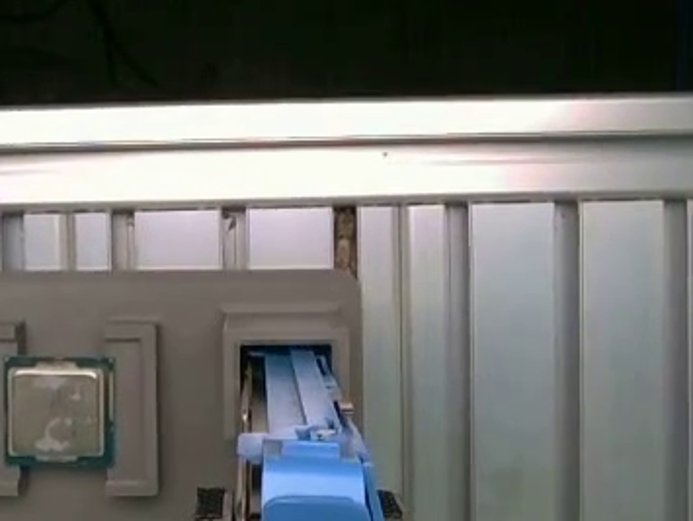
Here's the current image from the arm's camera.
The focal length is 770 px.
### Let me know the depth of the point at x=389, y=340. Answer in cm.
28.5 cm

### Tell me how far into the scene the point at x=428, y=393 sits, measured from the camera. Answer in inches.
11.3 in

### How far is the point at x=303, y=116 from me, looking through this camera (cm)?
27.5 cm

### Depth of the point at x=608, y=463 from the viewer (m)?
0.298 m

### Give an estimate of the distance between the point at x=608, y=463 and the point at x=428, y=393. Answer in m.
0.072 m

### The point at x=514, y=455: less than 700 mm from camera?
Yes

